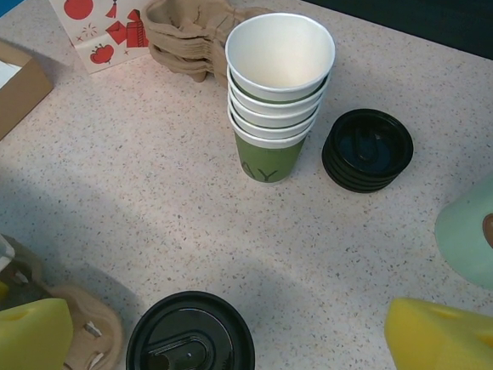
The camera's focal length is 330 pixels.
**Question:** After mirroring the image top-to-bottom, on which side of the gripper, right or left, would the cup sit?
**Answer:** right

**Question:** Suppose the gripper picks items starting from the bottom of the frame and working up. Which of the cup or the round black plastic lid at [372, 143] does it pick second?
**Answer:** the cup

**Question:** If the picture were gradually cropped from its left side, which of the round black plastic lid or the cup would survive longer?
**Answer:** the round black plastic lid

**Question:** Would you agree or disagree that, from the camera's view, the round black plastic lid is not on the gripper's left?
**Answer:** agree

